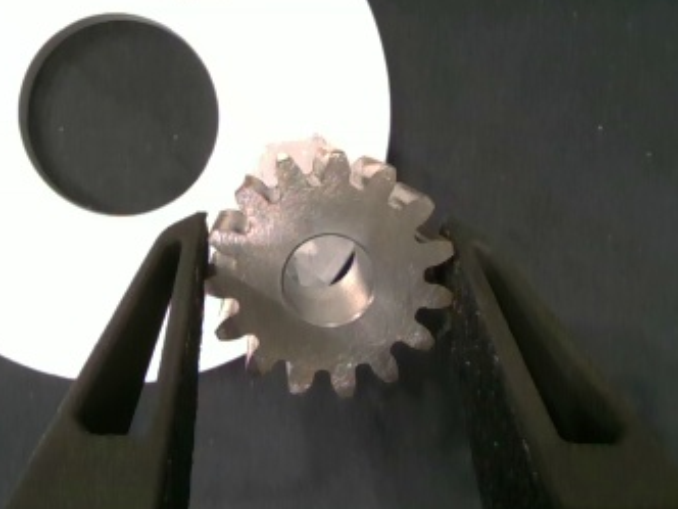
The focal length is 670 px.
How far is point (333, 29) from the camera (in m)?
0.165
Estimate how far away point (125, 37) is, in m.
0.169
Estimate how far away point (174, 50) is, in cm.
17.0
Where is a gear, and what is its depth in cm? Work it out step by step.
Location: (321, 260)
Endpoints: (236, 192), (415, 348)
Size in the image = √((415 − 236)² + (348 − 192)²) = 237 px
Physical size ≈ 4.1 cm
Distance = focal length × physical size / size in the image = 670 × 4.1 / 237 = 11.6 cm
